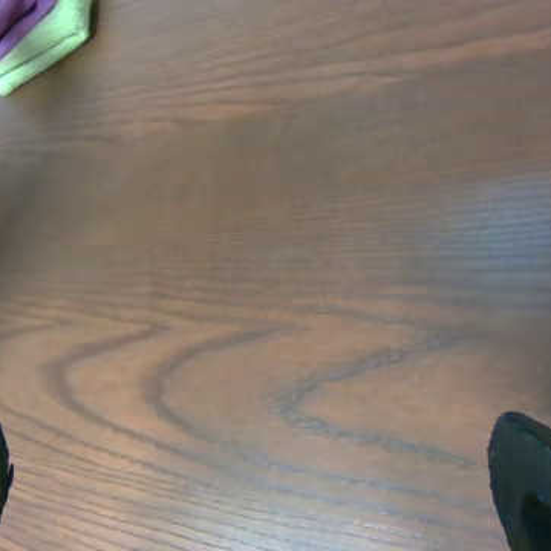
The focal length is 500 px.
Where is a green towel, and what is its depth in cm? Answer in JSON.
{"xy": [61, 31], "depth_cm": 56.4}
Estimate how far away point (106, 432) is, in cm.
33.6
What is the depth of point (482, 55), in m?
0.314
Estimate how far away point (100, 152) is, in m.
0.471
